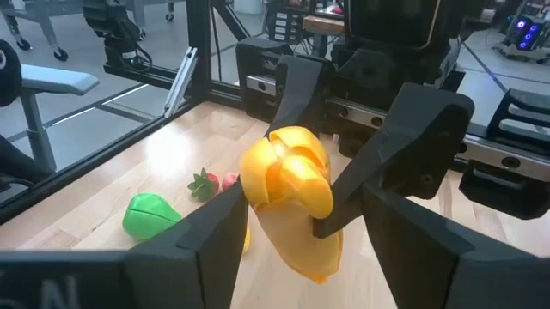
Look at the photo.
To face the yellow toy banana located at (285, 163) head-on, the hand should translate 0.007 m left and 0.026 m up.
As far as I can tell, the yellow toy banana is 0.077 m from the camera.
